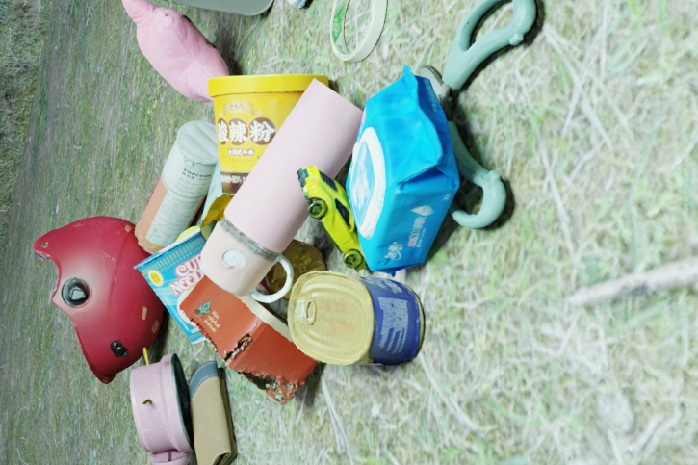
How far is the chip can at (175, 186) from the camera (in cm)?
117.9
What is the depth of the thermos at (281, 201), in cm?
78.3
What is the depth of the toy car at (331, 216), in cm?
73.9
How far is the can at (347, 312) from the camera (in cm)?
72.7
